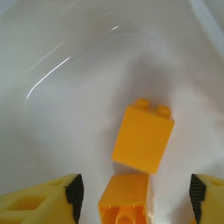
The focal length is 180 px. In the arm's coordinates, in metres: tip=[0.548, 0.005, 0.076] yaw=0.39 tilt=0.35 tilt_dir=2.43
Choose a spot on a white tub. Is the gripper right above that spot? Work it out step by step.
White tub: at (80, 70)
Where the gripper would land: (143, 163)
Offset right in the picture ~ -0.052 m
Offset up in the picture ~ 0.063 m
Picture right, in the arm's axes = (cos(yaw), sin(yaw)) = (cos(0.39), sin(0.39)) = (0.925, 0.380)
Picture up, in the arm's axes = (-sin(yaw), cos(yaw)) = (-0.380, 0.925)
Move = offset right * picture right + offset up * picture up = -0.052 * (0.925, 0.380) + 0.063 * (-0.380, 0.925) = (-0.072, 0.039) m
Target = tip + move = (0.548, 0.005) + (-0.072, 0.039) = (0.476, 0.044) m
Distance to move = sqrt((-0.072)**2 + 0.039**2) = 0.082 m
Lined up (within 0.02 m)? 0.082 >= 0.02, so no
